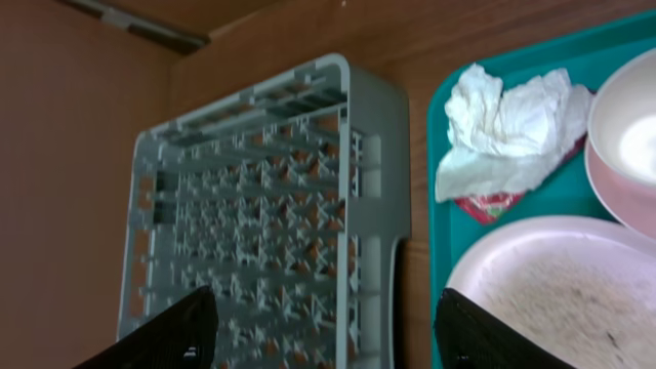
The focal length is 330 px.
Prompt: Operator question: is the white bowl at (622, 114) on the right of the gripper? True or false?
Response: true

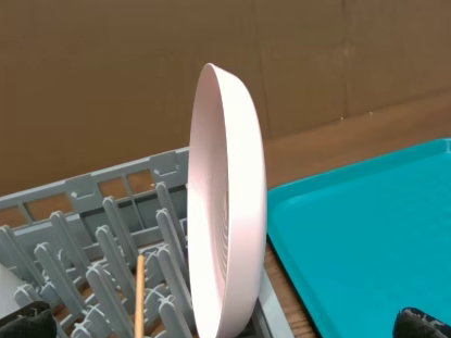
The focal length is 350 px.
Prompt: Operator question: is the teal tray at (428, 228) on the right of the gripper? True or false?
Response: true

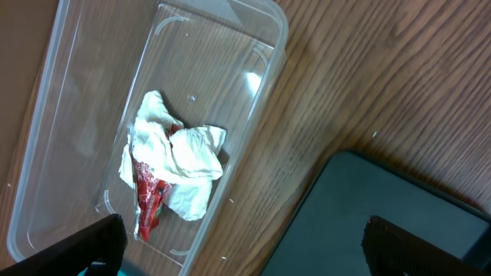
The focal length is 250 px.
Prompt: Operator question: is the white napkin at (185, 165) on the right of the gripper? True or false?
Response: false

